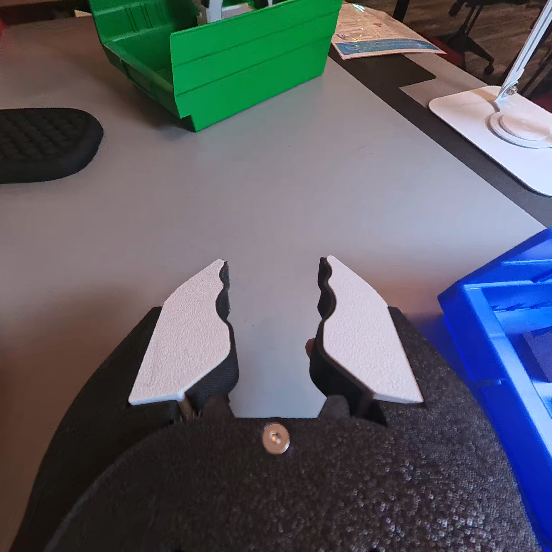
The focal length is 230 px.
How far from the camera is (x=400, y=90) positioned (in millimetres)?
386

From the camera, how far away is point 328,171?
0.291 m

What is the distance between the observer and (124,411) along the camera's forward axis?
0.058 metres

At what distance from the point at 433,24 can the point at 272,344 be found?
12.619 ft

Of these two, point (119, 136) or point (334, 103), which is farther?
point (334, 103)

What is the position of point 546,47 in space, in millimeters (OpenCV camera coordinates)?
(2595, -2192, 2222)

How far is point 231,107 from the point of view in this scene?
329 millimetres

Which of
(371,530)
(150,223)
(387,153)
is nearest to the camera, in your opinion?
(371,530)

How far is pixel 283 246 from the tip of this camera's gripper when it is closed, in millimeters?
96

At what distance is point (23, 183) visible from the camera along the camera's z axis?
0.273 meters

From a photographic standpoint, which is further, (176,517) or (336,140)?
(336,140)

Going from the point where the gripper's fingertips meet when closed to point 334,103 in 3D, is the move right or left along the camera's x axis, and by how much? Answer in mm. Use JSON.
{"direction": "right", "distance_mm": 93}

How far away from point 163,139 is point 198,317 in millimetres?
329

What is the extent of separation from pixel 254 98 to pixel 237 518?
43.4cm

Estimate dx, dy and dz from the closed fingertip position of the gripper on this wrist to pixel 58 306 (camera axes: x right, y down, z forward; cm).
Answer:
(-19.0, 3.5, 5.9)

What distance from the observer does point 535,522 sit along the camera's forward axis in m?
0.128

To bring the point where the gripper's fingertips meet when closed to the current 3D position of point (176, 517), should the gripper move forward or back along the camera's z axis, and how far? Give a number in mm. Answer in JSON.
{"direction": "back", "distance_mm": 105}

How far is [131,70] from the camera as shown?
0.317 metres

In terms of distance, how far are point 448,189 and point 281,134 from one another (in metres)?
0.226

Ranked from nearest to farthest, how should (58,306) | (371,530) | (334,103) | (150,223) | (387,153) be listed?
(371,530) < (58,306) < (150,223) < (387,153) < (334,103)

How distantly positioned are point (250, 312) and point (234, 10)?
518mm

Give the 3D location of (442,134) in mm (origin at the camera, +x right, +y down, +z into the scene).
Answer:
(237, -201, 331)

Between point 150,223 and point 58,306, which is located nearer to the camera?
point 58,306

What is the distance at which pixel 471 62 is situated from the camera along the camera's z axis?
1983mm

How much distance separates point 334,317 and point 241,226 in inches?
7.33

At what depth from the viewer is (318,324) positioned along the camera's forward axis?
0.201 meters

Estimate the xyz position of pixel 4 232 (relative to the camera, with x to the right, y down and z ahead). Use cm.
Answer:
(-28.0, -4.5, 23.9)
